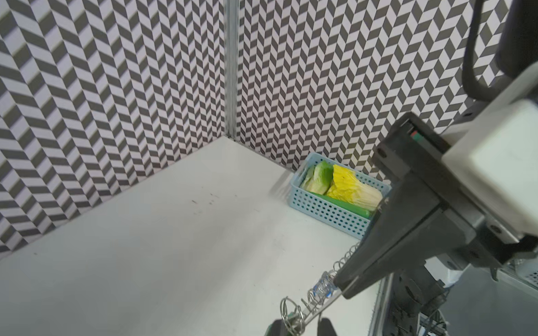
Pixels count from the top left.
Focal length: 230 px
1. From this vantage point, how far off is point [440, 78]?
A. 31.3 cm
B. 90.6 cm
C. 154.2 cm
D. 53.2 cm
D.
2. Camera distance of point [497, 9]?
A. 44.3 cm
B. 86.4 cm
A.
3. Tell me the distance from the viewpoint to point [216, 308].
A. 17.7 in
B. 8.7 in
A.
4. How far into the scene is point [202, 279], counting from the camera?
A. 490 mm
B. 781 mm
A.
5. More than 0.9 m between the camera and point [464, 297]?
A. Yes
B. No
B.
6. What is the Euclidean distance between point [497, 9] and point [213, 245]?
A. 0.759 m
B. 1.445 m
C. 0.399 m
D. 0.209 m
A.
